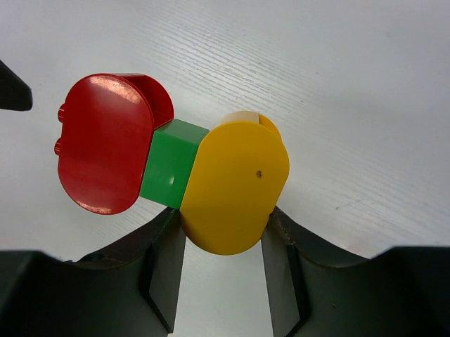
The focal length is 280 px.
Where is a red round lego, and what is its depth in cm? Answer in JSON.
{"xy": [110, 115], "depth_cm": 11.0}
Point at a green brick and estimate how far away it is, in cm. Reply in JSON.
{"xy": [176, 142], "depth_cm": 11.2}
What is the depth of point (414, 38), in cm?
20.9
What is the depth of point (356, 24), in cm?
21.8
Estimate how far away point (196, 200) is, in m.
0.118
